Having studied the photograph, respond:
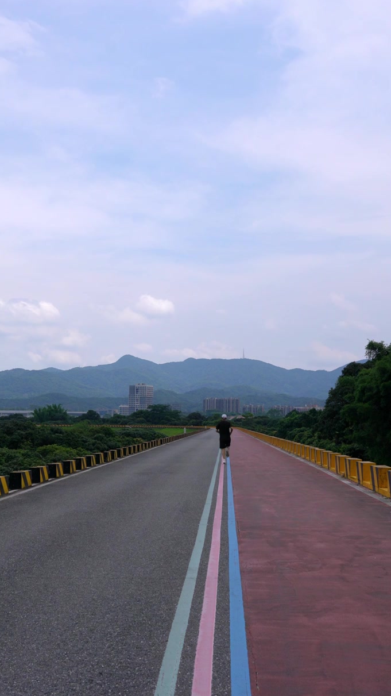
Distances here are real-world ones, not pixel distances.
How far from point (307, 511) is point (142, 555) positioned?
4774 mm

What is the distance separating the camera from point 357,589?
6644mm

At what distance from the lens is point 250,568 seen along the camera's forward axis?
24.8 ft

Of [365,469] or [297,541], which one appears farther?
[365,469]

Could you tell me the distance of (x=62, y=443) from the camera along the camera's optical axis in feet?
111

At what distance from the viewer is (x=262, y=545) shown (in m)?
8.88

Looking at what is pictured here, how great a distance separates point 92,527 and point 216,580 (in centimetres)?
378

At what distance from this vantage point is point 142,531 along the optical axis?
9.94m

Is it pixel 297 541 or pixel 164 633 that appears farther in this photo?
pixel 297 541

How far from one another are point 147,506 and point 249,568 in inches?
216

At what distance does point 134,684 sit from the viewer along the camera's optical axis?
14.1 feet

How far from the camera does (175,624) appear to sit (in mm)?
5535

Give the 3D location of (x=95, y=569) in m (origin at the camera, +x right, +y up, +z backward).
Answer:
(-1.18, -2.61, -7.46)

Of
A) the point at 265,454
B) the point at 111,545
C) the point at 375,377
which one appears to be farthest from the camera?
the point at 375,377

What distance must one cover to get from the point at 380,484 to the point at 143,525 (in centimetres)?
700

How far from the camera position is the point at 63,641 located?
5.09 metres

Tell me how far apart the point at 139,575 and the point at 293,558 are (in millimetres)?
2060

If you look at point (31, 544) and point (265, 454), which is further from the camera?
point (265, 454)

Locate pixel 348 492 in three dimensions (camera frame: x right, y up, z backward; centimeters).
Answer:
(367, -347, -1518)

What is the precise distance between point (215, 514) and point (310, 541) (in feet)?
9.29

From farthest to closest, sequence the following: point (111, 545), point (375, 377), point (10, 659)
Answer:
point (375, 377) → point (111, 545) → point (10, 659)

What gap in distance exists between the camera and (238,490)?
15.8 m

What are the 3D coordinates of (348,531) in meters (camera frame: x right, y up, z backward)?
(2.40, -2.88, -9.96)
